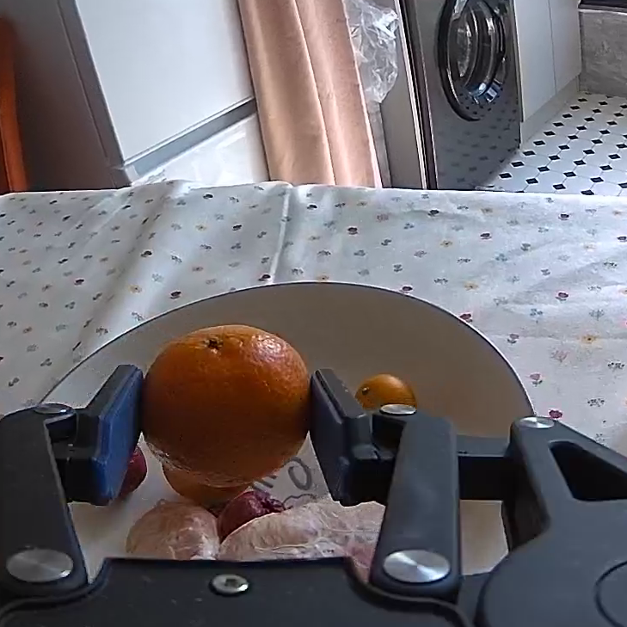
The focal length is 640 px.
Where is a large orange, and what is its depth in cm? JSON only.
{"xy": [227, 394], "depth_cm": 12.0}
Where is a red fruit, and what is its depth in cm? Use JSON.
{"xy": [251, 502], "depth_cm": 21.5}
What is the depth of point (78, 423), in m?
0.100
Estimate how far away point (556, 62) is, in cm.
215.2
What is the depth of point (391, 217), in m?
0.421
